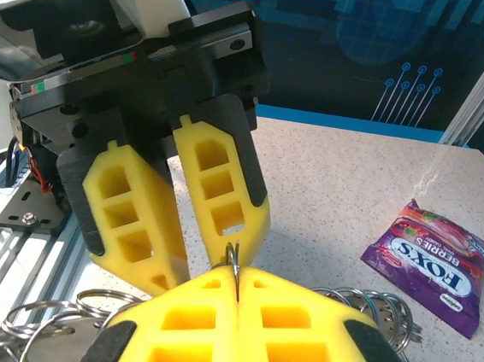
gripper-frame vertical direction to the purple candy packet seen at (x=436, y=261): down
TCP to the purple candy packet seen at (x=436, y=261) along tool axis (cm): 24.6
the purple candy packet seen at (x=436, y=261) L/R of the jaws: right
